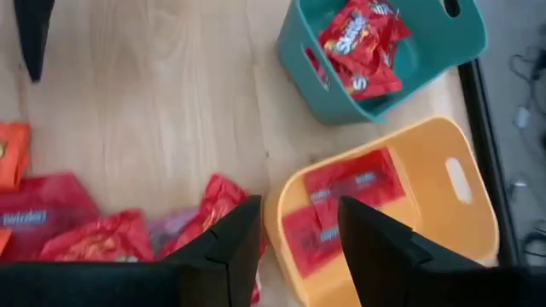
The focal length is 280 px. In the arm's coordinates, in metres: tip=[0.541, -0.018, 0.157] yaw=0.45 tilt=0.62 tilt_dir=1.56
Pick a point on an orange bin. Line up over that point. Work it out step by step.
Orange bin: pixel (409, 212)
Spot straight below the gripper: (233, 205)
Error right in the picture ≈ 0.204 m
Error up in the picture ≈ -0.007 m
Picture right, in the arm's axes = (cos(yaw), sin(yaw)) = (cos(0.45), sin(0.45)) = (0.900, 0.435)
Picture up, in the arm's axes = (-sin(yaw), cos(yaw)) = (-0.435, 0.900)
Move = error right × picture right + error up × picture up = 0.204 × (0.900, 0.435) + (-0.007) × (-0.435, 0.900) = (0.187, 0.082) m
Goal = tip + move = (0.541, -0.018) + (0.187, 0.082) = (0.728, 0.064) m
Distance to move = √(0.187² + 0.082²) = 0.204 m
Already lined up (within 0.02 m)? 0.204 ≥ 0.02, so no
